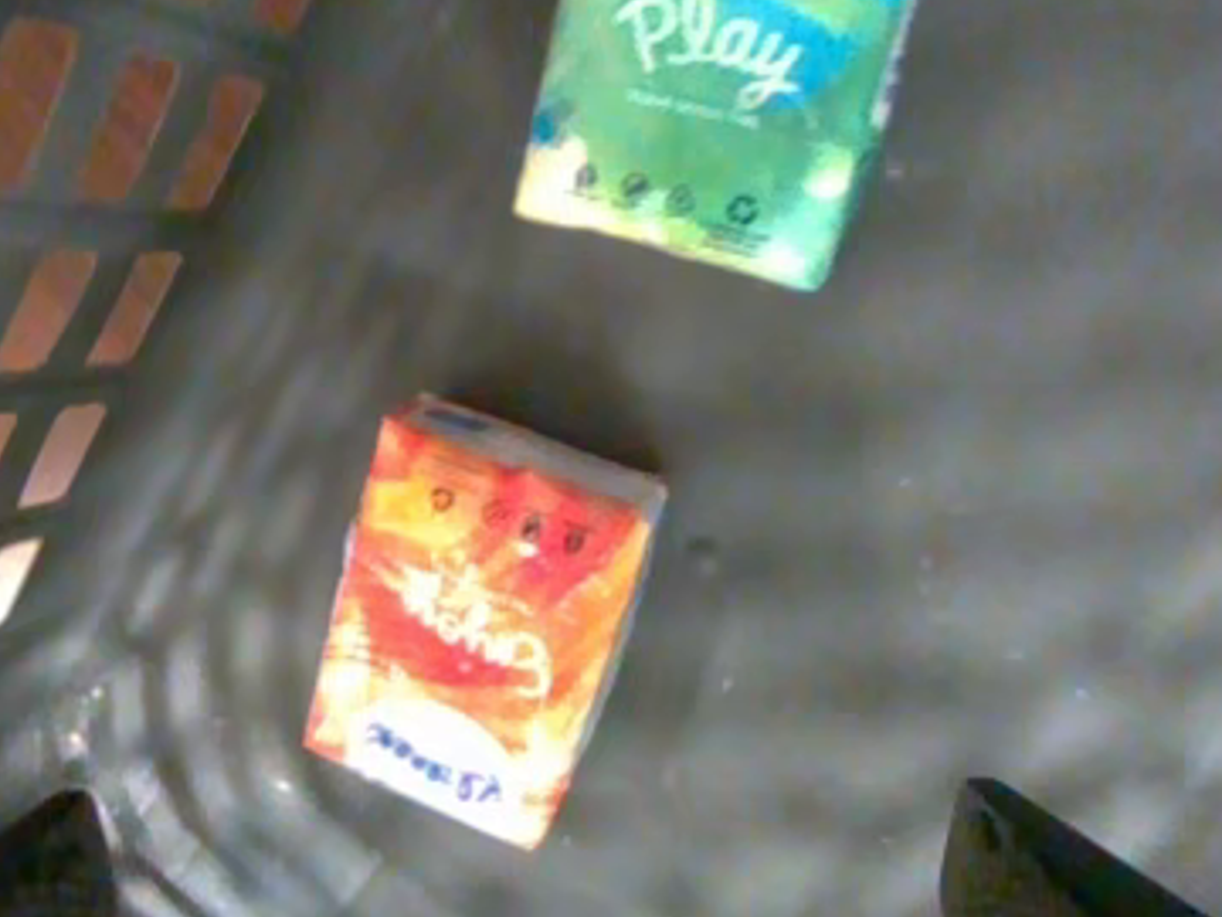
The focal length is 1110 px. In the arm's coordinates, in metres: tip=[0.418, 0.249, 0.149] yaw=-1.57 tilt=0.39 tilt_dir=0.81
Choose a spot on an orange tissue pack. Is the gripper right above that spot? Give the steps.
Orange tissue pack: pixel (500, 545)
Spot straight below the gripper: (715, 515)
Error right in the image ≈ -0.034 m
Error up in the image ≈ -0.001 m
Image right, in the arm's axes = (cos(yaw), sin(yaw)) = (cos(-1.57), sin(-1.57)) = (0.001, -1.000)
Image up, in the arm's axes = (-sin(yaw), cos(yaw)) = (1.000, 0.001)
Move = error right × image right + error up × image up = -0.034 × (0.001, -1.000) + (-0.001) × (1.000, 0.001) = (-0.001, 0.034) m
Target = tip + move = (0.418, 0.249) + (-0.001, 0.034) = (0.417, 0.283) m
Distance to move = √((-0.001)² + 0.034²) = 0.034 m
Lined up (within 0.02 m)? 0.034 ≥ 0.02, so no
